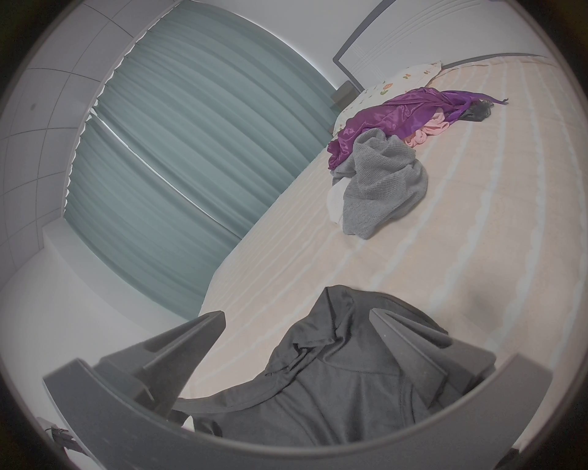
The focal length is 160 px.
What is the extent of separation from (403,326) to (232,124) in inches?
61.14

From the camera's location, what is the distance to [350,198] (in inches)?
10.85

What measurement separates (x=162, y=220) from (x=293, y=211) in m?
1.50

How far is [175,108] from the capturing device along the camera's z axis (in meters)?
0.95

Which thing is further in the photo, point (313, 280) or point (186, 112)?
point (186, 112)

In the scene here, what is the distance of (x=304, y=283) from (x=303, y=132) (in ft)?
4.51

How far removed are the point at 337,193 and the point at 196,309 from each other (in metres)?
2.39

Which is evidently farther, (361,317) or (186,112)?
(186,112)

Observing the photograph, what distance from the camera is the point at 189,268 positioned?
1596 mm

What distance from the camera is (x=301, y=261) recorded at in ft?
1.22

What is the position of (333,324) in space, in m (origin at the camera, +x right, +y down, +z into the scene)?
(0.051, 0.114, 0.183)

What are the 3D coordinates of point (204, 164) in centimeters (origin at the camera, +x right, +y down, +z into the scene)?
(-78.4, -62.0, 121.4)

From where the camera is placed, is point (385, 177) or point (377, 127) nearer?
point (385, 177)

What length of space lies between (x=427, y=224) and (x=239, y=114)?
1.50 metres

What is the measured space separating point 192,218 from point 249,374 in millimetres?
1511

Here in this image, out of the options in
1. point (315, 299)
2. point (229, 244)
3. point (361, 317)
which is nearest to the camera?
point (361, 317)

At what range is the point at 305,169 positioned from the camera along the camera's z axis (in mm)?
1050

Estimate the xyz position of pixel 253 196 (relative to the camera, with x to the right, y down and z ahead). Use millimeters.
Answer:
(-371, -353, 1404)

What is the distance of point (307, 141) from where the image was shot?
1287 mm

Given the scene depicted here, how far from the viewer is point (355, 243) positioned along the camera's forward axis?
0.890 ft

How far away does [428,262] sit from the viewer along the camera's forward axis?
152 mm

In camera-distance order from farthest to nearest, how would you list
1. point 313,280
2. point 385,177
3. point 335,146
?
point 335,146
point 313,280
point 385,177

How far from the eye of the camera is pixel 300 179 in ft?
3.17
